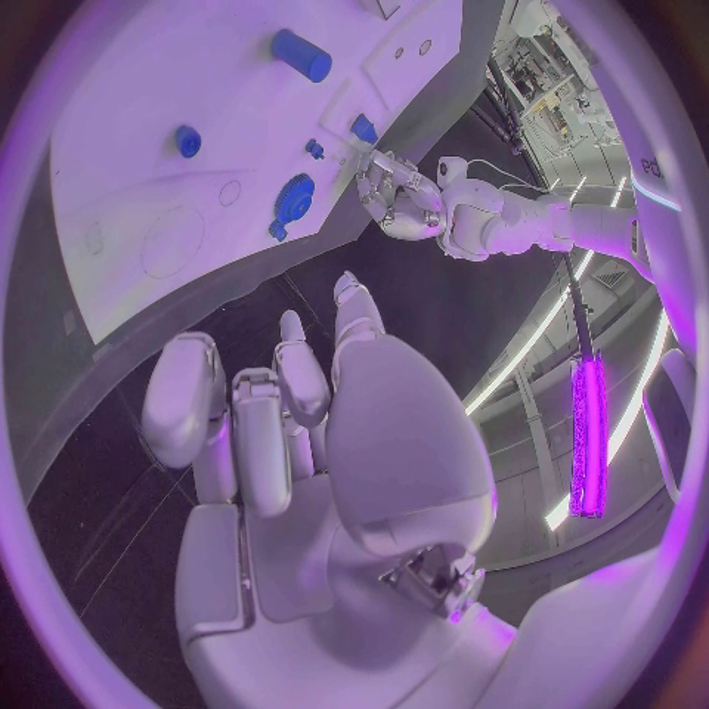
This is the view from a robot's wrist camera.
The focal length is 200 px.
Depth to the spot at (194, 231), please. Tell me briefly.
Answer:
13.5 centimetres or so.
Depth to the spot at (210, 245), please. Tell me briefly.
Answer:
16.8 centimetres or so.
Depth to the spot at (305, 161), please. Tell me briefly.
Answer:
19.1 centimetres or so.
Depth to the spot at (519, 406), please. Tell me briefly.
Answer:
198.2 centimetres or so.
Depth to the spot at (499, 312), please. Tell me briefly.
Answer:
103.3 centimetres or so.
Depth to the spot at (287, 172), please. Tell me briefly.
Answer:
18.3 centimetres or so.
